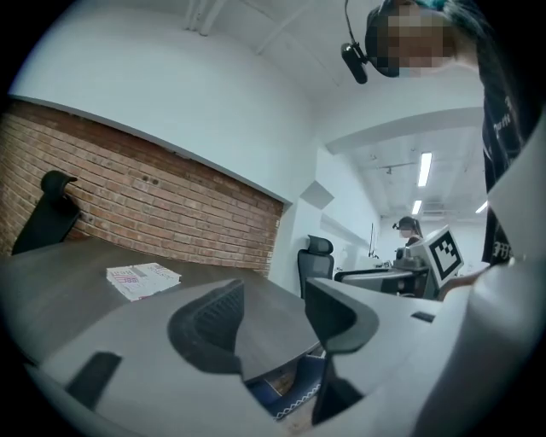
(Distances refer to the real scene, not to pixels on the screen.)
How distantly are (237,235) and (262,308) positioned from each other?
61.1 centimetres

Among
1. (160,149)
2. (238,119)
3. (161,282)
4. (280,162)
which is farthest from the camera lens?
(280,162)

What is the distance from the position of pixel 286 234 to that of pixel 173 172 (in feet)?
3.216

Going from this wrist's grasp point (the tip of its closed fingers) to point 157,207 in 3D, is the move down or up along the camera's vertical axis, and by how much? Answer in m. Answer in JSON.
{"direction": "up", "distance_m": 0.113}

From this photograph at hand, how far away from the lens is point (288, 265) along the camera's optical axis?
104.2 cm

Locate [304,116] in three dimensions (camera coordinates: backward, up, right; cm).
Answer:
(-130.5, 123.4, 37.8)

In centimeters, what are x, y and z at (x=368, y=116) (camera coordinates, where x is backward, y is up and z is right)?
(-84.6, 95.0, 89.8)

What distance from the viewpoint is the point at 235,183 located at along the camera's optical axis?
0.952m

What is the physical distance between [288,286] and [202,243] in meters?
0.780

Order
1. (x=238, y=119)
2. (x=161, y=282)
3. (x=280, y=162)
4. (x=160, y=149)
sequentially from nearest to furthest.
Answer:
(x=161, y=282), (x=160, y=149), (x=238, y=119), (x=280, y=162)

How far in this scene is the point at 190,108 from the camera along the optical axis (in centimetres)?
60.0

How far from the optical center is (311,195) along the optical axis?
1.173 metres

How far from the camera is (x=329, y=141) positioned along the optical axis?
1151 millimetres

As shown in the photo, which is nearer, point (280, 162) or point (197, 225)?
point (197, 225)

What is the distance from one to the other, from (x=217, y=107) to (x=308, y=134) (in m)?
1.039

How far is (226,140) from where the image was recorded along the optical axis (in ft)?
2.548

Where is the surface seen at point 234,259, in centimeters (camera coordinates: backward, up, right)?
(-94.2, -32.8, -30.1)

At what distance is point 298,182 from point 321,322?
121.3 cm

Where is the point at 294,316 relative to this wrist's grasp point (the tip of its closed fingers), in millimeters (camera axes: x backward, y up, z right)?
(-321, -337, 77)

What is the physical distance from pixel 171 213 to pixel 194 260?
342 mm

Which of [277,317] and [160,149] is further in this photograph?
[160,149]

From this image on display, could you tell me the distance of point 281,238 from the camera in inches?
45.89

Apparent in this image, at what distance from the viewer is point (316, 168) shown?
106.5cm

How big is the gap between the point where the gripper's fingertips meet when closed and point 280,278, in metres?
1.041

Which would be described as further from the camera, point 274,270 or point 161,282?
point 274,270

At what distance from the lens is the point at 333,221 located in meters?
1.709

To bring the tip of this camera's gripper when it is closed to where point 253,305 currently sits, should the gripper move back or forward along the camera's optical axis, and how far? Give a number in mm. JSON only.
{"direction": "forward", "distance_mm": 346}
